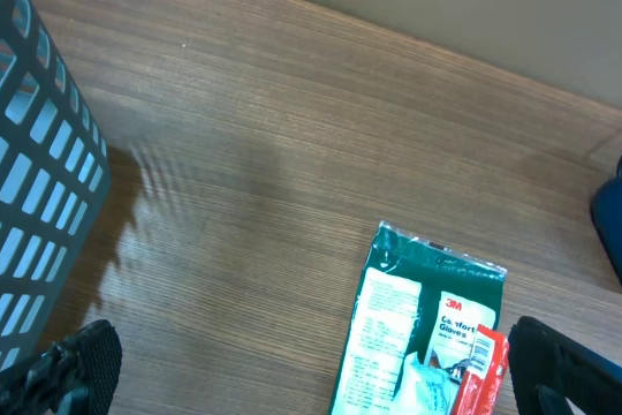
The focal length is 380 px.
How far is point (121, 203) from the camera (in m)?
0.342
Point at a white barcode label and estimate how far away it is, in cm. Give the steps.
Position in the image: (482, 352)
Endpoints: (476, 373), (486, 336)
Span in pixels = sqrt((486 - 476)^2 + (373 - 336)^2) = 38 px
Physical span: about 3.3 cm
Distance from the camera = focal length * physical span / span in pixels = 380 * 3.3 / 38 = 33.0 cm
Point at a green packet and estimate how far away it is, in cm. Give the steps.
Position in the image: (431, 289)
Endpoints: (352, 317), (471, 346)
Span in pixels = sqrt((471 - 352)^2 + (346 - 317)^2) = 122 px
Physical span: about 11.2 cm
Distance from the camera = focal length * physical span / span in pixels = 380 * 11.2 / 122 = 34.9 cm
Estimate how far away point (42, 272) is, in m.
0.254
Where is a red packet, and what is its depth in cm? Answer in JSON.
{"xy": [482, 378], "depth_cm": 32.8}
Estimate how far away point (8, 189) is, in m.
0.194
